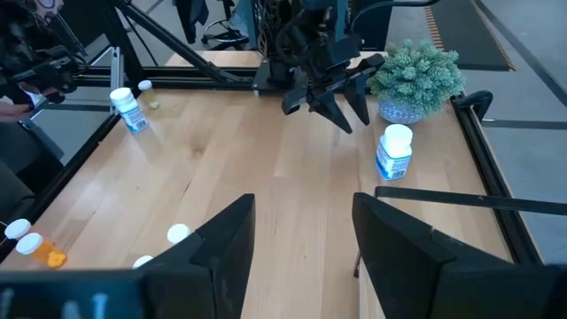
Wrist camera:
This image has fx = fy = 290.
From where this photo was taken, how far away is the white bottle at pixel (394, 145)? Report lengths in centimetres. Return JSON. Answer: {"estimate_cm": 42.5}
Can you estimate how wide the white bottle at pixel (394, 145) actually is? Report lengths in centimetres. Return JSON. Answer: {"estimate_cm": 4.8}
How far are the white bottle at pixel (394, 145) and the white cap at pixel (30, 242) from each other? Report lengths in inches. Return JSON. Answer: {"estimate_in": 20.3}
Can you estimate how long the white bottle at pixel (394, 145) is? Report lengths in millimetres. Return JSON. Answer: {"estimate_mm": 91}
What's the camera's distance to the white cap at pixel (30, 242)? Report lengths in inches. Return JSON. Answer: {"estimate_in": 14.4}
